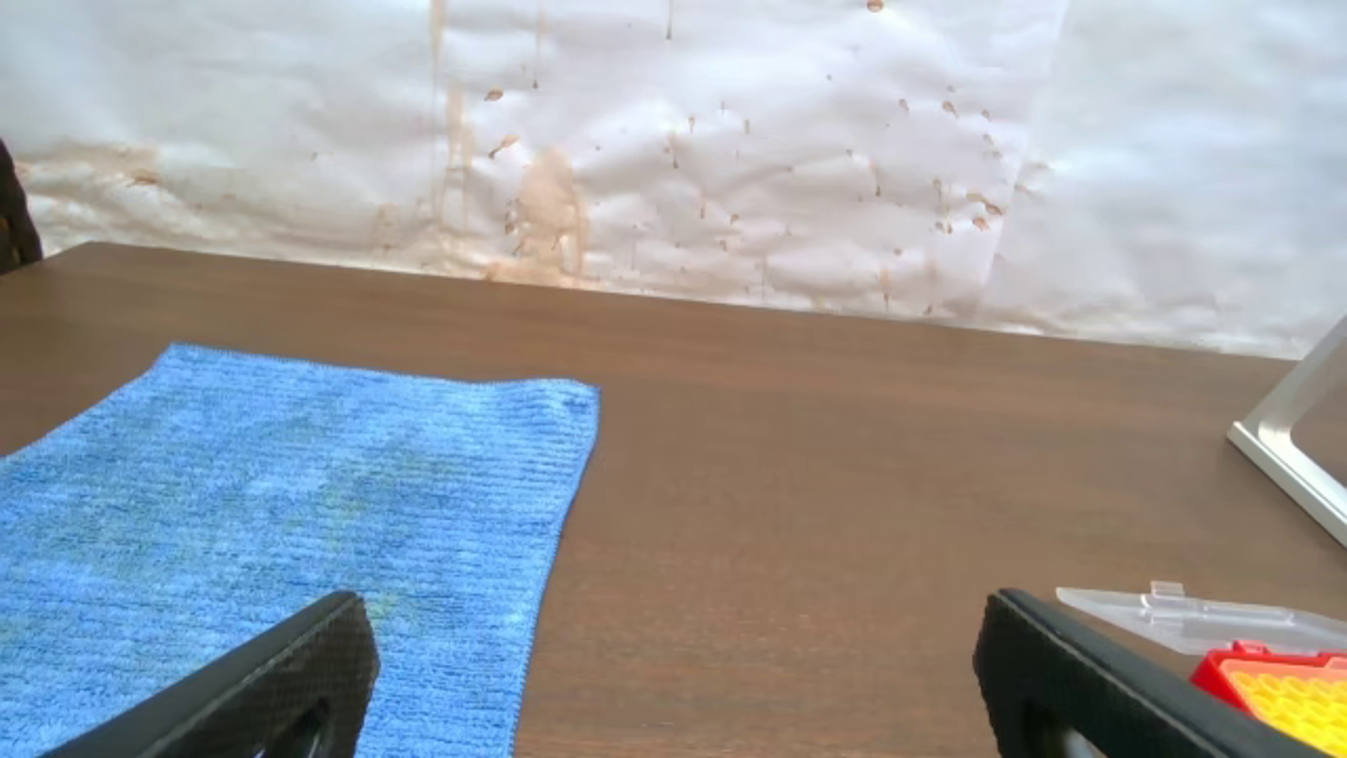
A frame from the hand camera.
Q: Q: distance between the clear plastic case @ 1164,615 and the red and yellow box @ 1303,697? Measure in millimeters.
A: 105 millimeters
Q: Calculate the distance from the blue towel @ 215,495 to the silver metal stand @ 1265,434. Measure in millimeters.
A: 659 millimeters
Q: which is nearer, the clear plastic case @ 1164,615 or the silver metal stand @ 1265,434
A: the clear plastic case
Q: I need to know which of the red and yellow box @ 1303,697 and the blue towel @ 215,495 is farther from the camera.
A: the blue towel
